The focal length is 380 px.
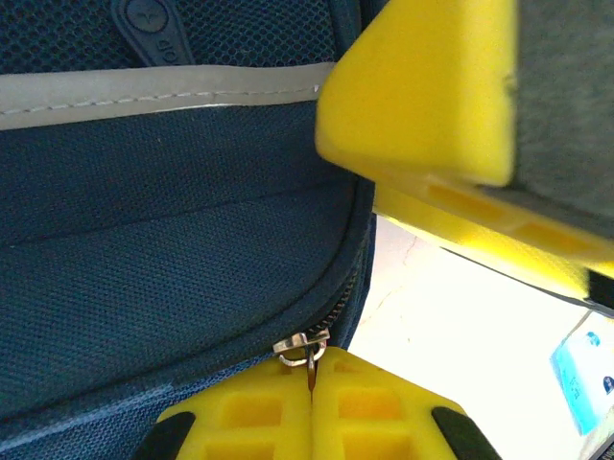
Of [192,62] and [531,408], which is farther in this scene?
[531,408]

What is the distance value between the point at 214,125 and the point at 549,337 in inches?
13.90

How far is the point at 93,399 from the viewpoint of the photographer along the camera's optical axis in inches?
2.59

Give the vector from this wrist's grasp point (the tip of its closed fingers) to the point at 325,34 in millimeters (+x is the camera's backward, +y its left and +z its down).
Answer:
(-5, -3, -86)

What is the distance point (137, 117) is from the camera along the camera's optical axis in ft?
0.240

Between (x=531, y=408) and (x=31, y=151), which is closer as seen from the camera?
(x=31, y=151)

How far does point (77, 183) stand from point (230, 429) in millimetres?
51

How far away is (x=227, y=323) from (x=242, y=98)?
0.162 ft

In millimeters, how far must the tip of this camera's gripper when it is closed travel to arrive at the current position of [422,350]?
183

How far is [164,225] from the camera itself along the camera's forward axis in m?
0.072

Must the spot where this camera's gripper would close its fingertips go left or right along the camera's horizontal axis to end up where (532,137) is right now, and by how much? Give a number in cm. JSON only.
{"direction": "right", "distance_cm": 2.1}

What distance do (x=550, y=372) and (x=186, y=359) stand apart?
0.359 m

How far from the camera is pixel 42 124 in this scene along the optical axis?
6.7 cm

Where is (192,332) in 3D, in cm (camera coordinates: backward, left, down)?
(-6.9, 2.1, 1.9)

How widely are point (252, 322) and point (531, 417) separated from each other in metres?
0.338

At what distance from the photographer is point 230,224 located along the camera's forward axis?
0.076m

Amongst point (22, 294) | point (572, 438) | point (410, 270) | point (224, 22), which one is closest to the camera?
point (22, 294)

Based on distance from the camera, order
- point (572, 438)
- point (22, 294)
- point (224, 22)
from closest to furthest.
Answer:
point (22, 294), point (224, 22), point (572, 438)

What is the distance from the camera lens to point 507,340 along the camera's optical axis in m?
0.295

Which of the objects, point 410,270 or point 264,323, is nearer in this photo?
point 264,323

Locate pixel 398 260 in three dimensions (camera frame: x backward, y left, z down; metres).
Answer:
(-0.243, -0.059, 0.020)

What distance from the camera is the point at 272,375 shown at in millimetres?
77

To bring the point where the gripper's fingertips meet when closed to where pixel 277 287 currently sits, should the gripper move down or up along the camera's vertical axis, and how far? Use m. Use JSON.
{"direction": "up", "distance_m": 0.023}

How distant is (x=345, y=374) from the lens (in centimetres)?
7.7

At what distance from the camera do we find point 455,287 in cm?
26.8

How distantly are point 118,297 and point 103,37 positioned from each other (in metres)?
0.051

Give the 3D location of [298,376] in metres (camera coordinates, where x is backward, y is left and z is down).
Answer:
(-0.077, 0.002, 0.030)
